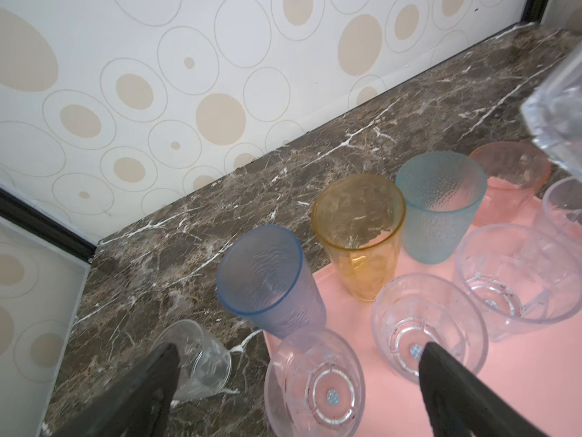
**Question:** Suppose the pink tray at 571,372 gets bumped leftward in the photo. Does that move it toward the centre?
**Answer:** yes

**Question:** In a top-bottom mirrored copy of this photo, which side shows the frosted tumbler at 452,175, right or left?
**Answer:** right

